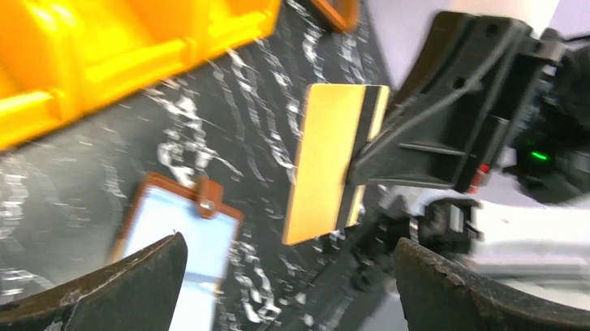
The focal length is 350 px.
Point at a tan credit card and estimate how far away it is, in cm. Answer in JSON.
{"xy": [345, 107], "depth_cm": 17.2}
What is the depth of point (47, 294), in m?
0.082
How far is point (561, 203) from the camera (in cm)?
29.7
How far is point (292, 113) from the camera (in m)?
0.461
